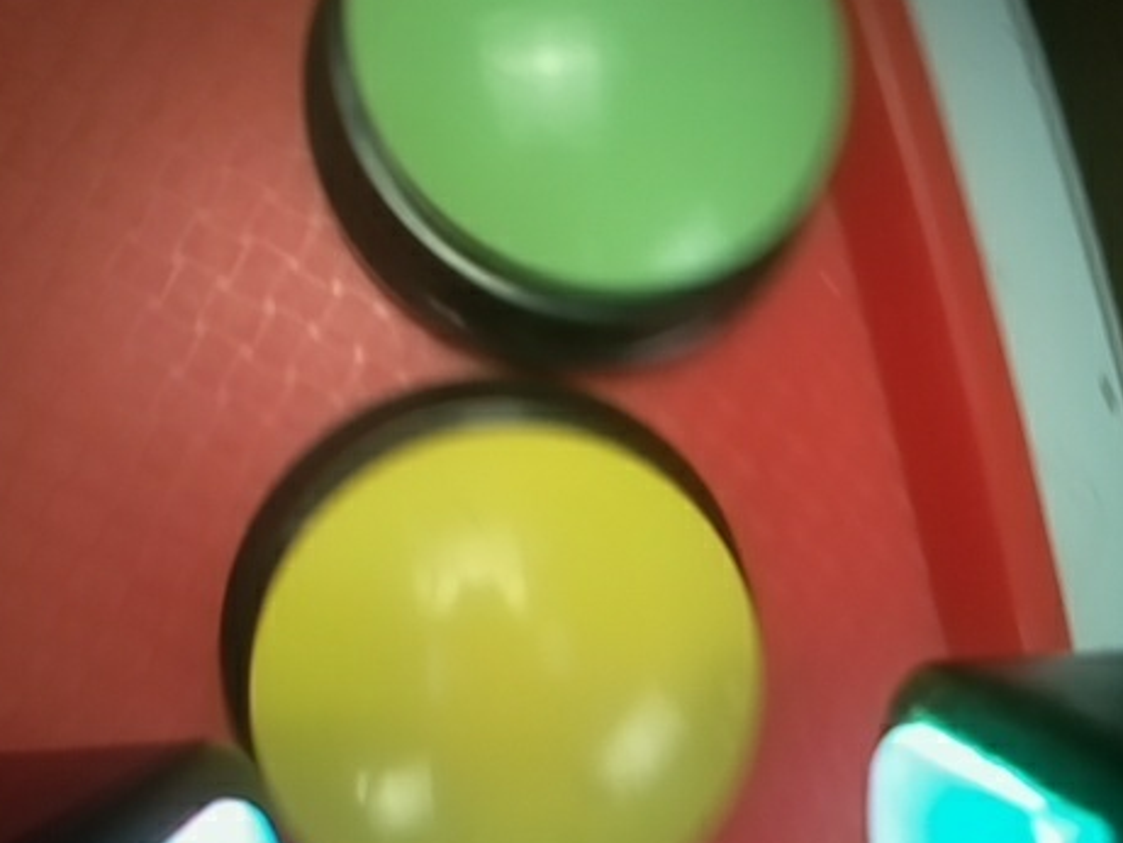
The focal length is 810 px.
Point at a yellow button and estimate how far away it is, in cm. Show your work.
Position in the image: (505, 678)
Edge pixels: (252, 684), (758, 684)
Size in pixels = 758 − 252 = 506 px
True size ≈ 7.0 cm
Depth = focal length × true size ÷ size in pixels = 810 × 7.0 ÷ 506 = 11.2 cm
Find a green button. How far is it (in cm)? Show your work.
Position in the image: (602, 86)
Edge pixels: (364, 102), (844, 102)
Size in pixels = 844 − 364 = 480 px
True size ≈ 6.8 cm
Depth = focal length × true size ÷ size in pixels = 810 × 6.8 ÷ 480 = 11.5 cm
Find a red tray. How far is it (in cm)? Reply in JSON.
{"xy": [115, 313], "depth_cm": 13.1}
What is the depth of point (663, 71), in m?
0.107
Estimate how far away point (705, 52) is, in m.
0.108
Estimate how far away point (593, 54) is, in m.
0.105
